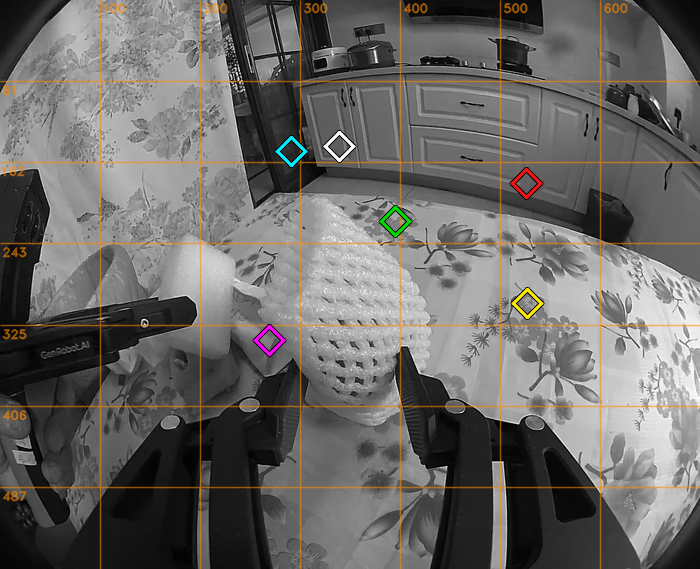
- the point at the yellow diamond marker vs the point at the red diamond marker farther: the point at the red diamond marker
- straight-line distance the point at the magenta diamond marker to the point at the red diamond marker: 61.7 inches
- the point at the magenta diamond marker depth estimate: 7.7 inches
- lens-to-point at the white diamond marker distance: 66.3 inches
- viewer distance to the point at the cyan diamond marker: 74.6 inches
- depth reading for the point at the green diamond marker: 12.4 inches
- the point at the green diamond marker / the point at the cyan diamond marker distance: 76.5 inches
